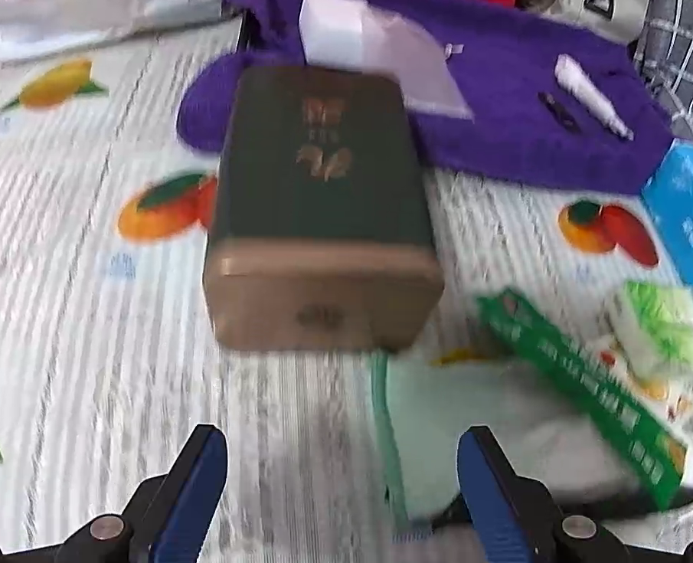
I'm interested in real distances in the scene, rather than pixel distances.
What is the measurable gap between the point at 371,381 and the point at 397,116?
0.371 feet

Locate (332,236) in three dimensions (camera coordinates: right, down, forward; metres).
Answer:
(-0.004, -0.015, 0.151)

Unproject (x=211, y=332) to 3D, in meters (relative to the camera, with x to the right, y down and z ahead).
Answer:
(-0.057, 0.021, 0.194)

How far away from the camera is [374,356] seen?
0.192 m

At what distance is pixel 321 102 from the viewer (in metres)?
0.190

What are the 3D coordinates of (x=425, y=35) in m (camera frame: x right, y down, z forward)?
(0.058, -0.183, 0.313)

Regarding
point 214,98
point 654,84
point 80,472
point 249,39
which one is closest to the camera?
point 80,472

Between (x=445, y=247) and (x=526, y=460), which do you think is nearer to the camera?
(x=526, y=460)

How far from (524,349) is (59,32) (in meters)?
0.388

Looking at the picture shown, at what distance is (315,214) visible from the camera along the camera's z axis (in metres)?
0.155

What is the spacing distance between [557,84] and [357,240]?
0.310m

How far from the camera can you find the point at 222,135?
9.36 inches

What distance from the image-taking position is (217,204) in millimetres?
157

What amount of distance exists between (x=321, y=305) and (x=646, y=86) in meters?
0.405

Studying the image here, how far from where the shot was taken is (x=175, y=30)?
12.93 inches

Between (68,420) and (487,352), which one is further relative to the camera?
(487,352)

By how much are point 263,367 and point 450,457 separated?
8.3cm

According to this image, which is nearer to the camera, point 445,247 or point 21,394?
point 21,394

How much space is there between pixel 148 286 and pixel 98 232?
4.6 centimetres

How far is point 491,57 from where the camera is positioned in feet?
1.179

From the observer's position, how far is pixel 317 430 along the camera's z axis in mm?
177

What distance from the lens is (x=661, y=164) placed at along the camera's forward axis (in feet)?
0.868

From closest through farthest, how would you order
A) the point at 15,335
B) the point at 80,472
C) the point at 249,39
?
the point at 80,472 → the point at 15,335 → the point at 249,39
